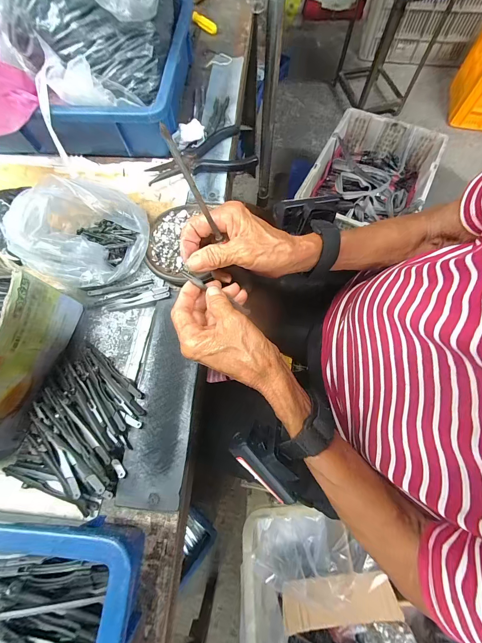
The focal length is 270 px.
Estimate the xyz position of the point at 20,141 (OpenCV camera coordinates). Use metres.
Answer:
(-0.336, -0.273, 0.400)

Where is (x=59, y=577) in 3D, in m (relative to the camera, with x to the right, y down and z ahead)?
(-0.130, 0.182, 0.193)

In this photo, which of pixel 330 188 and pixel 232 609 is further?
pixel 330 188

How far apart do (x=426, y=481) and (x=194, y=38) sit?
76.5 cm

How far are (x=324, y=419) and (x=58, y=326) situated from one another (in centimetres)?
27.9

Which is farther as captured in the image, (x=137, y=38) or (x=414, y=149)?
(x=414, y=149)

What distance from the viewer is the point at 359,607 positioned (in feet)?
1.84

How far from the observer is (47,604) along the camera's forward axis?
0.596 feet

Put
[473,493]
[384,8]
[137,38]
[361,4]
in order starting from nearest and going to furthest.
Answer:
[473,493] → [137,38] → [384,8] → [361,4]

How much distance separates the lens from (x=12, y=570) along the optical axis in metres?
0.19

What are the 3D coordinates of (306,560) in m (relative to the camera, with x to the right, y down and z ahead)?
(0.135, 0.502, 0.578)

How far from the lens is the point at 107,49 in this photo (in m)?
0.34

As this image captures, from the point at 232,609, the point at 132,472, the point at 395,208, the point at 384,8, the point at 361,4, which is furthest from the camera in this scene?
the point at 361,4

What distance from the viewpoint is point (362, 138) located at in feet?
3.32

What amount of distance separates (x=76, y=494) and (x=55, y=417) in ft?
0.23

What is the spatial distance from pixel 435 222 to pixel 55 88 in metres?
0.47

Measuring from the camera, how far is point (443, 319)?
0.21 meters

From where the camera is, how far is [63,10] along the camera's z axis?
1.014 feet

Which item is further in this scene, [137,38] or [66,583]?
[137,38]

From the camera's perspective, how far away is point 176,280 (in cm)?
31.9

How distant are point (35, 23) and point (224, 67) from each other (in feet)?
0.93

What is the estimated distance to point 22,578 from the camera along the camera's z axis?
186 mm

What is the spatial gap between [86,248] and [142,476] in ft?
0.78
